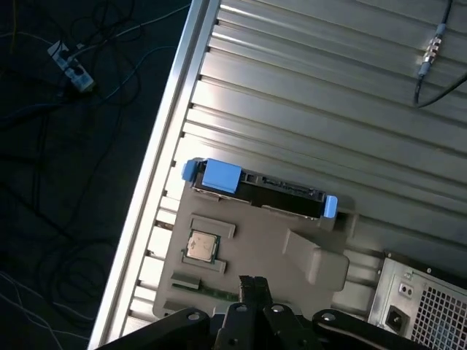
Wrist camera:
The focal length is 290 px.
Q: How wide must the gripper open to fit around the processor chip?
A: 0.034 meters
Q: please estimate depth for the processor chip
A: 0.354 meters
